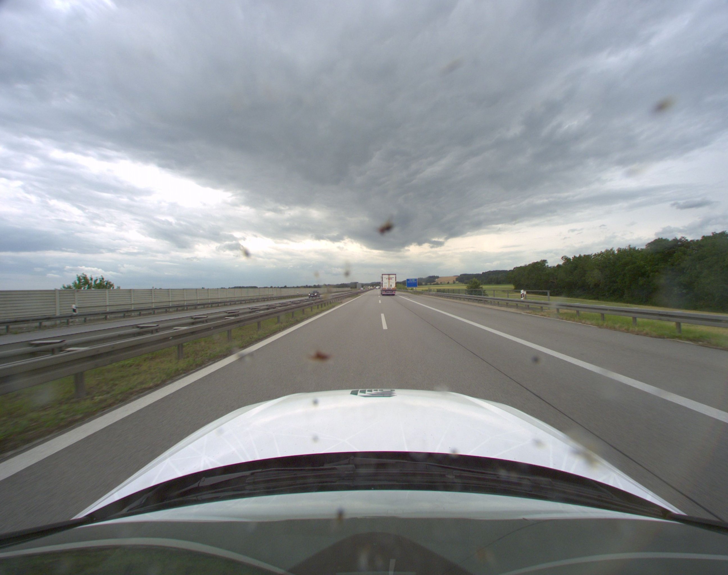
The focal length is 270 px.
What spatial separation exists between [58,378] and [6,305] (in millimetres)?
19536

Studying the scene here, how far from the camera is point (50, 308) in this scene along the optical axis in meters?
16.6

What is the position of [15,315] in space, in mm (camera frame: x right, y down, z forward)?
(-19666, 1626, 15168)

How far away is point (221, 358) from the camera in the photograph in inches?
243

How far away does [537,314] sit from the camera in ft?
46.1

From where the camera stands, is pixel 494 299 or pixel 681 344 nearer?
pixel 681 344

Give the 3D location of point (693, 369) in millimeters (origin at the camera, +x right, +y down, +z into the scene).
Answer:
(5877, 1491, 4929)

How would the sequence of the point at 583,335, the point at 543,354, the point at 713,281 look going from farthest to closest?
the point at 713,281
the point at 583,335
the point at 543,354

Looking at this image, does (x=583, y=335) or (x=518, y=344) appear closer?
(x=518, y=344)

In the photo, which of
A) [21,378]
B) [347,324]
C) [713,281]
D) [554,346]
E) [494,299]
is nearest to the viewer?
[21,378]

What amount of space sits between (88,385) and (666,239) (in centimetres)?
11659

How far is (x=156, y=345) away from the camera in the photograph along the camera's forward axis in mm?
4912

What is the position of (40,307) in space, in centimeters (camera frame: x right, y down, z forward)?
(-1949, 125, 1616)

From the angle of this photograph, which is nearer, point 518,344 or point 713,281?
point 518,344

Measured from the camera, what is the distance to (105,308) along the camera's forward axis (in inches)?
780

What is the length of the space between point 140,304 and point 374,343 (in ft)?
80.8

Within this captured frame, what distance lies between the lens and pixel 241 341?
309 inches

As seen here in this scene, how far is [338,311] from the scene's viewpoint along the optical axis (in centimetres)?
1803

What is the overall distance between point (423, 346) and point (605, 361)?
12.2 feet

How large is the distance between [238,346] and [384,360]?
4090 millimetres

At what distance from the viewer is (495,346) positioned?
22.8 feet

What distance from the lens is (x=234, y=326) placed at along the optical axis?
7641 millimetres

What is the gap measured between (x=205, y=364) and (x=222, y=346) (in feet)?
5.40
